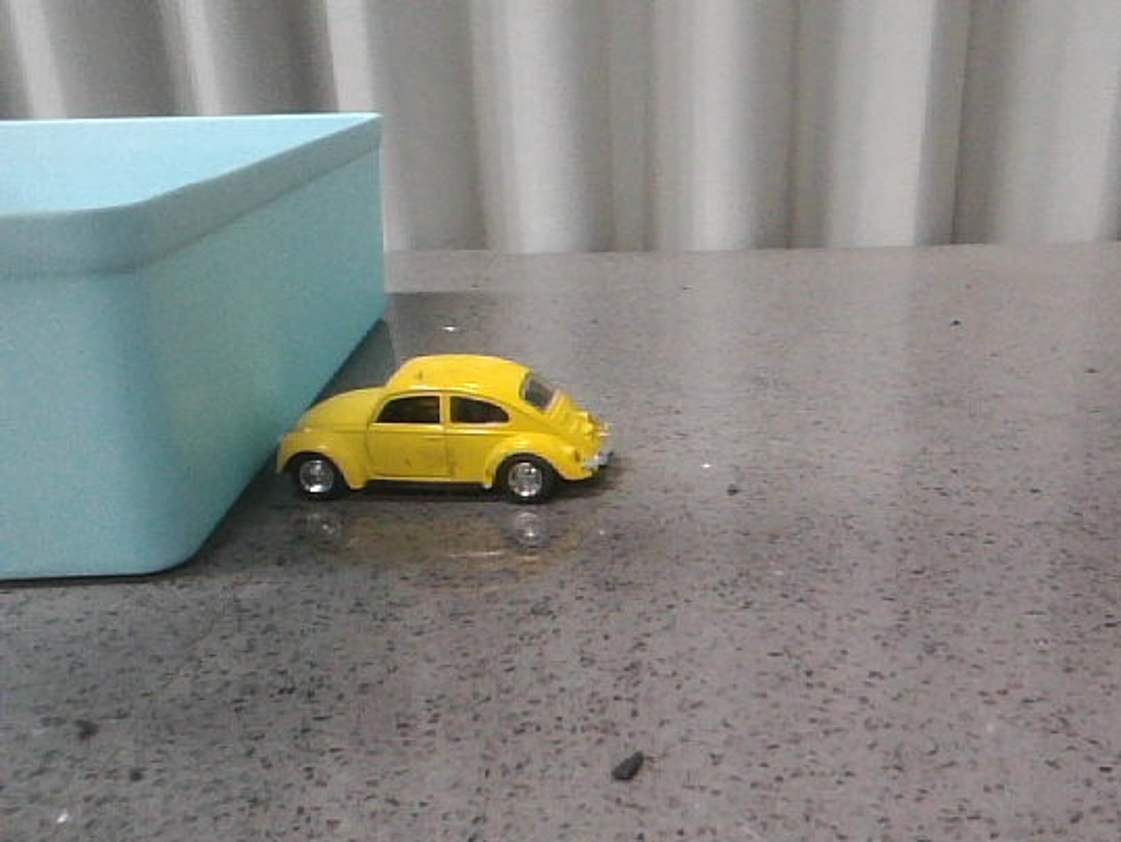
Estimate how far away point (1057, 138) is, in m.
0.71
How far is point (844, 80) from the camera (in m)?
0.72
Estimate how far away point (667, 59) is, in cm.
75.1
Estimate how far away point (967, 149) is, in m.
0.78
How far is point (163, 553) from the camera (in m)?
0.28
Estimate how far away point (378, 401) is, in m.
0.33
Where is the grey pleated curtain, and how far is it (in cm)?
(717, 121), 69.0 cm
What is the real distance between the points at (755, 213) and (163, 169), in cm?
38.0
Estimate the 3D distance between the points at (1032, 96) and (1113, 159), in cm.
7.3
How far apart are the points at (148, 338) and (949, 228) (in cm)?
66.1
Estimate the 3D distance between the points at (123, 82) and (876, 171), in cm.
53.4
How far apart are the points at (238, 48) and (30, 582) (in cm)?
53.6
